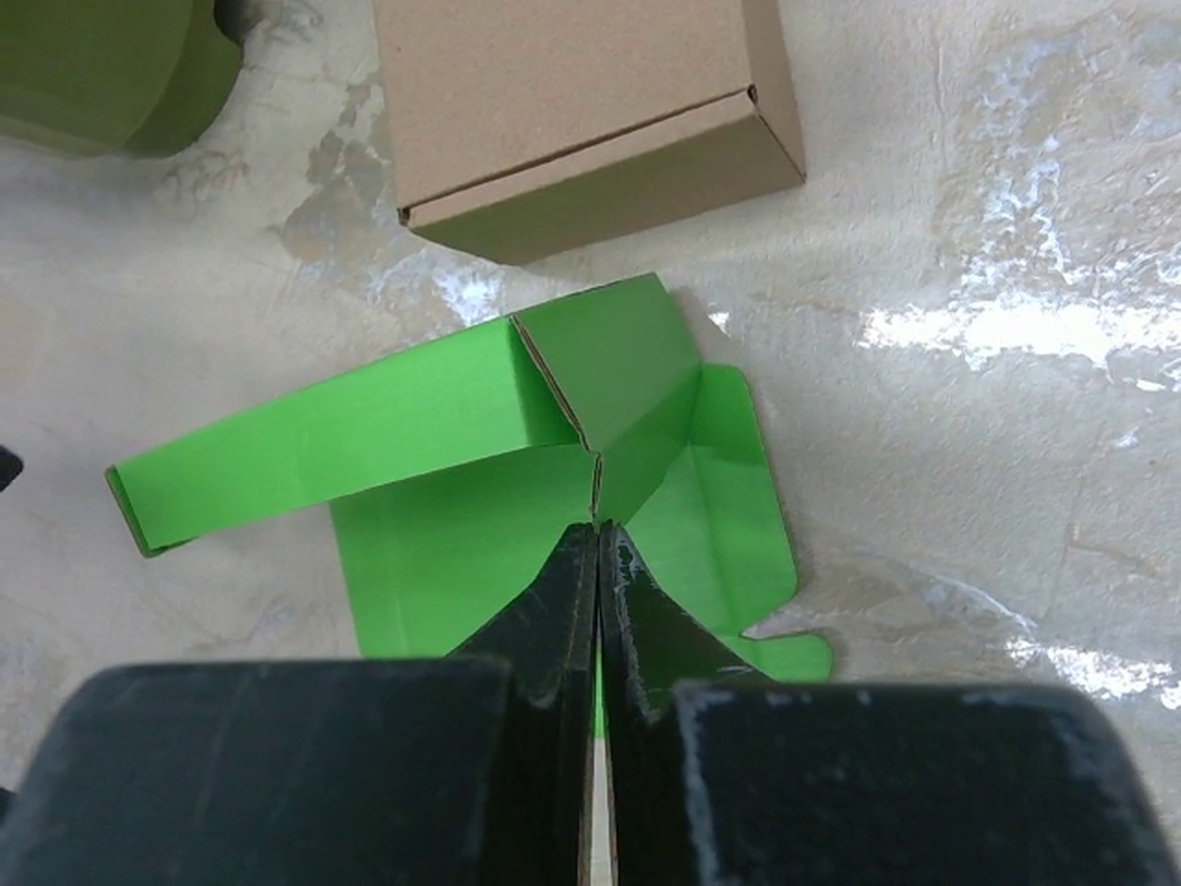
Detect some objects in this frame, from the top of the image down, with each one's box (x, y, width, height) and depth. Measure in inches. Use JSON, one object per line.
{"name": "brown cardboard box", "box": [376, 0, 429, 264], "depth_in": 6.4}
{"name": "green container", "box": [0, 0, 242, 157], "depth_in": 9.4}

